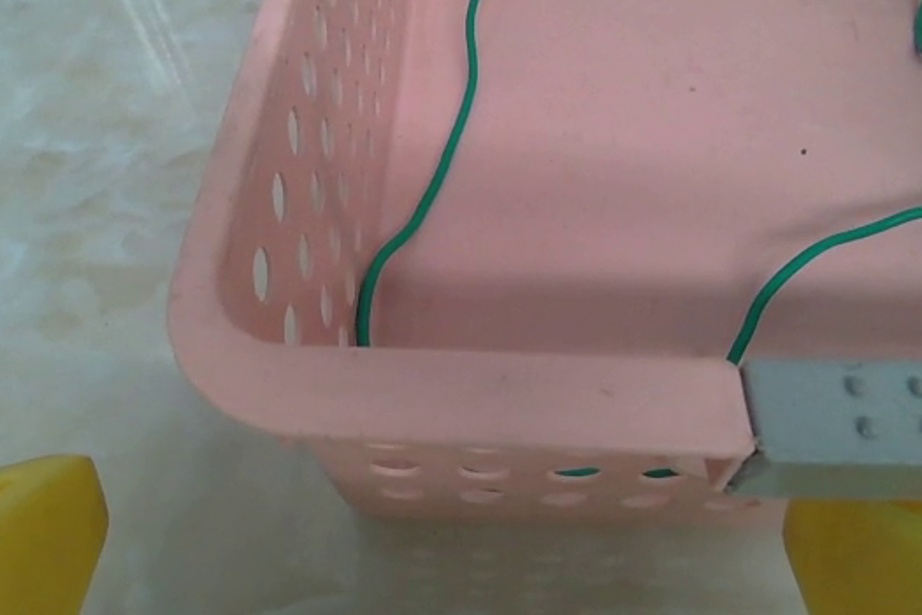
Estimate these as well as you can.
The gripper tips — how far from the grey block at column 880, row 433? No need to be exact. Approx. 5 cm
I need to point straight at the pink basket at column 468, row 397. How much left/right, how much up/down? No need to be exact. Right by 0 cm, up by 2 cm
